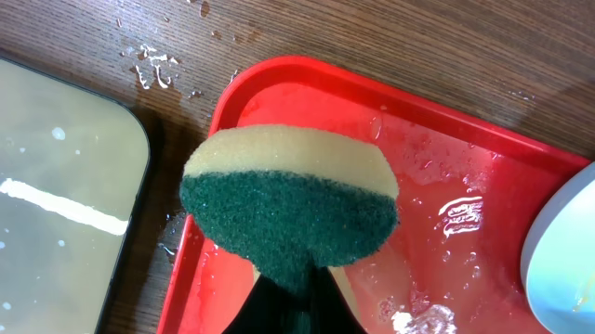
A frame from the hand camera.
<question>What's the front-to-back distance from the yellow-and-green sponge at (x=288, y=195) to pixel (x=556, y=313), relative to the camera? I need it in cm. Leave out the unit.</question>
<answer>15.8</answer>
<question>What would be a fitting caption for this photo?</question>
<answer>A dark gripper squeezes a sponge above a wet red tray.</answer>
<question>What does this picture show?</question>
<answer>A yellow and green sponge is pinched in a dark gripper over a wet red tray on a wooden surface, with a greyish dark-rimmed object on the left and part of a pale round object on the right.</answer>
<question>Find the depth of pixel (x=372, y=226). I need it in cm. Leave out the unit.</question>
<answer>7.9</answer>
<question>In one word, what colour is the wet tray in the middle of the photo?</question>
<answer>Red</answer>
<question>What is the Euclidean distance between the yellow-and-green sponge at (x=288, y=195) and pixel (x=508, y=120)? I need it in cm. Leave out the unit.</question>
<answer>19.9</answer>
